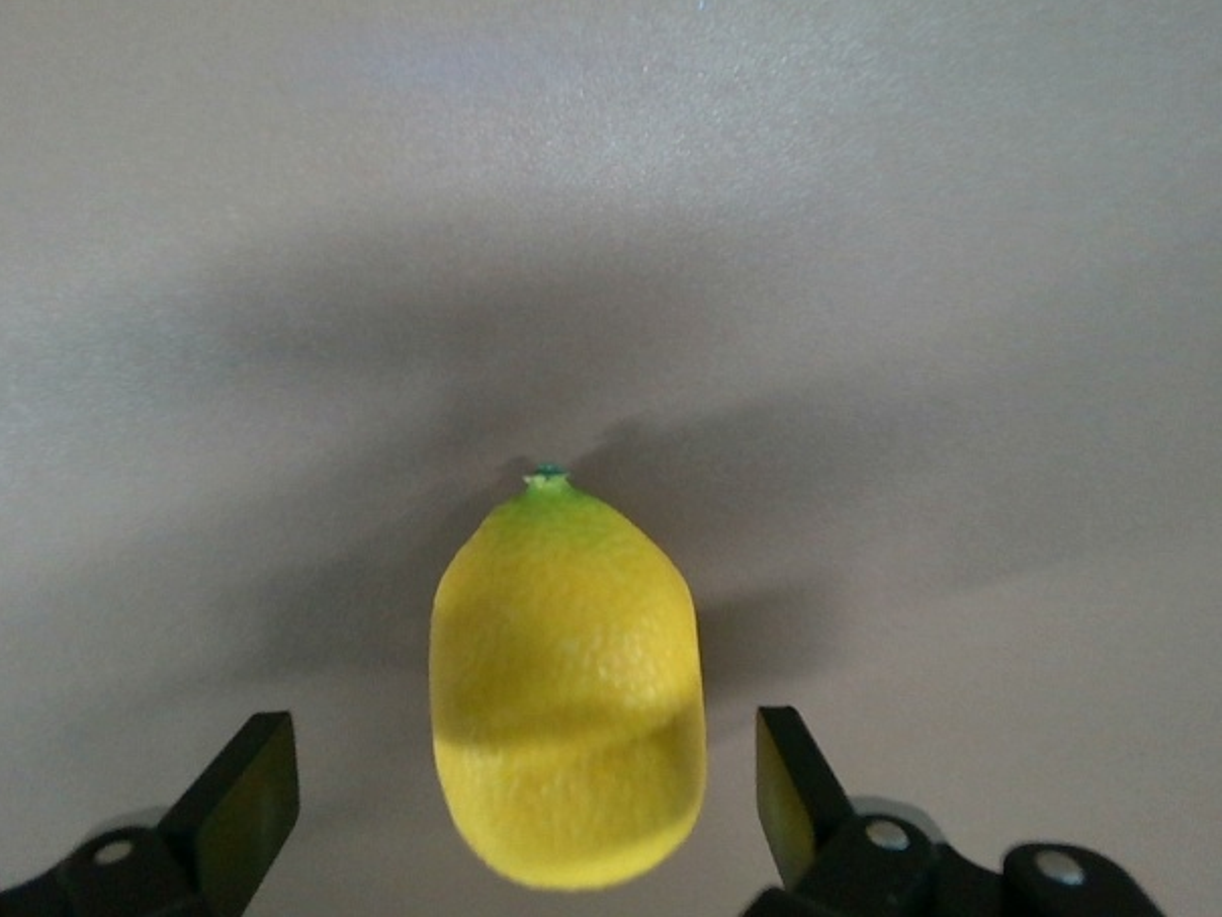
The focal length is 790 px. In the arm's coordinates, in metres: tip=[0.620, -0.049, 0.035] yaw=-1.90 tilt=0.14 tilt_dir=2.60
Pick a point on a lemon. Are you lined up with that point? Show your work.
Lemon: pixel (569, 685)
Where the gripper would land: (528, 719)
Error right in the picture ≈ 0.009 m
Error up in the picture ≈ 0.019 m
Picture right, in the arm's axes = (cos(yaw), sin(yaw)) = (cos(-1.90), sin(-1.90)) = (-0.323, -0.946)
Picture up, in the arm's axes = (-sin(yaw), cos(yaw)) = (0.946, -0.323)
Move = error right * picture right + error up * picture up = 0.009 * (-0.323, -0.946) + 0.019 * (0.946, -0.323) = (0.015, -0.015) m
Goal = tip + move = (0.620, -0.049) + (0.015, -0.015) = (0.635, -0.064) m
Distance to move = sqrt(0.015^2 + (-0.015)^2) = 0.021 m
Lined up (within 0.02 m)? 0.021 >= 0.02, so no
